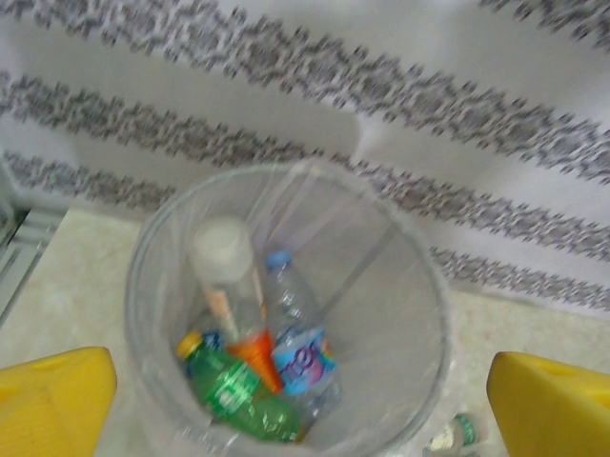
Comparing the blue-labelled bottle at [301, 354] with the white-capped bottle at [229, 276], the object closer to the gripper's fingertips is the white-capped bottle.
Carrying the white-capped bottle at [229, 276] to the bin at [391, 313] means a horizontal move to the right in the frame.
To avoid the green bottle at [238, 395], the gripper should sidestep right.
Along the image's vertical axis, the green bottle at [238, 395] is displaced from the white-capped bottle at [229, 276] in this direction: down.
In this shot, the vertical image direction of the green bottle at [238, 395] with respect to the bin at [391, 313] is down.
